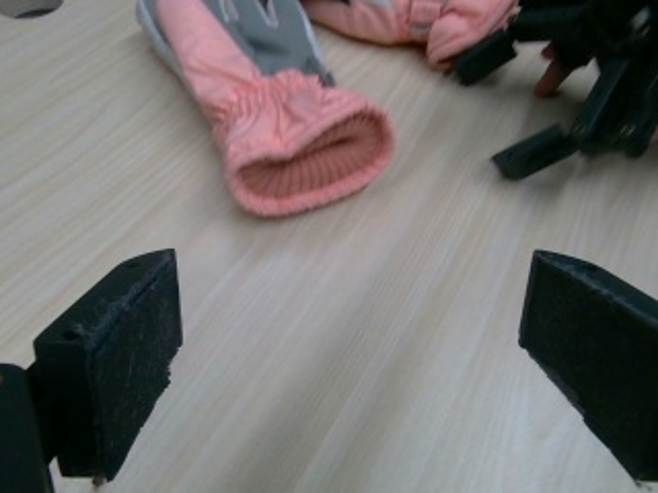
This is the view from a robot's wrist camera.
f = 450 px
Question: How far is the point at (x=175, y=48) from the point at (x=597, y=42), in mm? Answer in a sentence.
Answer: The distance separating the point at (x=175, y=48) and the point at (x=597, y=42) is roughly 250 millimeters.

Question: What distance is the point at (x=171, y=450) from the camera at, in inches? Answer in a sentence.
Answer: The point at (x=171, y=450) lies at roughly 7.0 inches from the camera.

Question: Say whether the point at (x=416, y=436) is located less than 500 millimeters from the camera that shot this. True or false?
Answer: True.

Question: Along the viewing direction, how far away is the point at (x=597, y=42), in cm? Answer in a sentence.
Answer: From the viewpoint of this photo, the point at (x=597, y=42) is 26.7 centimeters away.

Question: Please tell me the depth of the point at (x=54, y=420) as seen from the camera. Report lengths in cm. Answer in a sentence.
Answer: Measured from the camera, the point at (x=54, y=420) is 6.2 centimeters away.

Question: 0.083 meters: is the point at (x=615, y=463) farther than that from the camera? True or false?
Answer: True.

